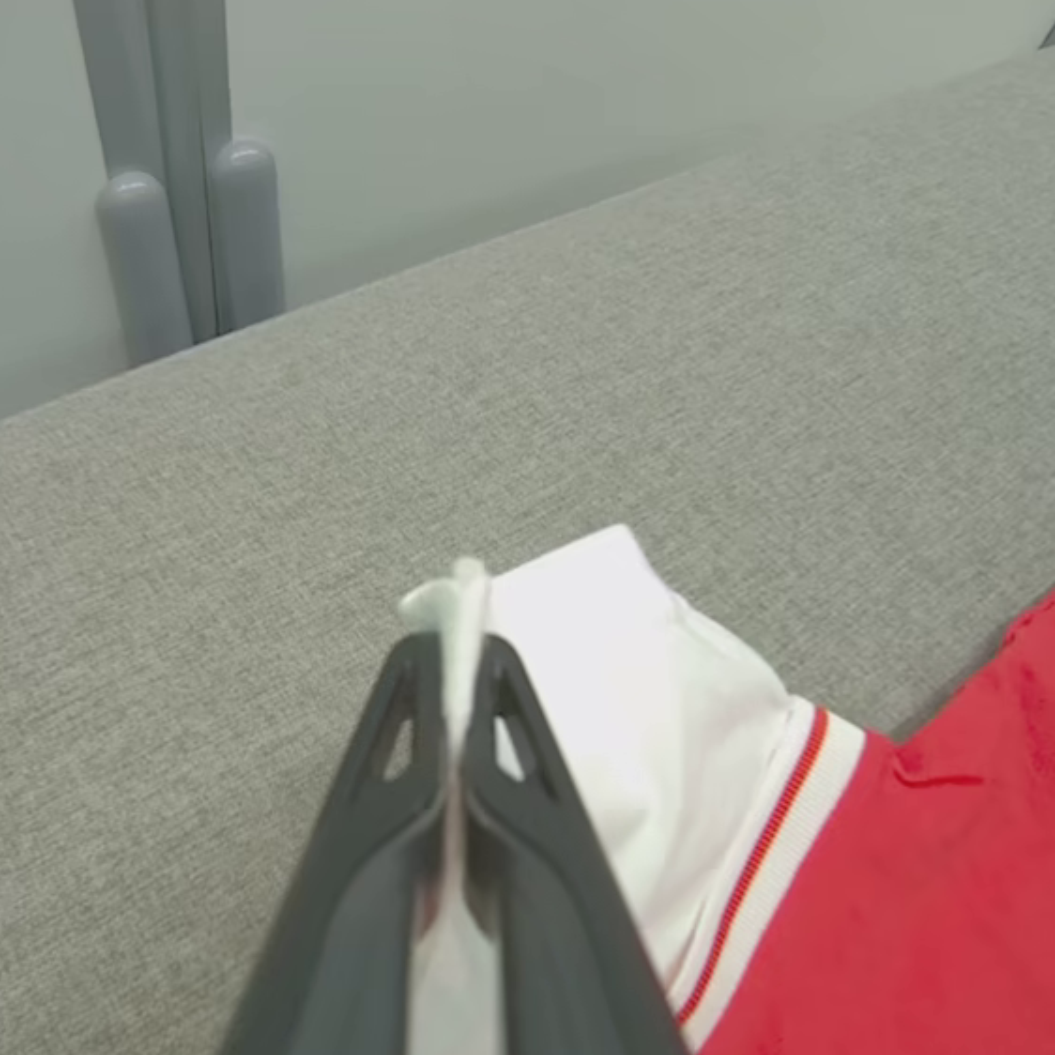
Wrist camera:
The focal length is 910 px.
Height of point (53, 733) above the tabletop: 0 centimetres.
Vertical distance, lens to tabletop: 18 centimetres.
